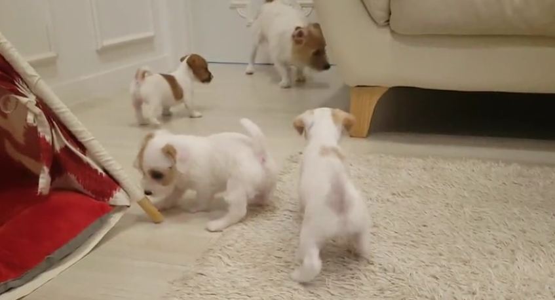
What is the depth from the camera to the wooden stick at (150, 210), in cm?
127.3
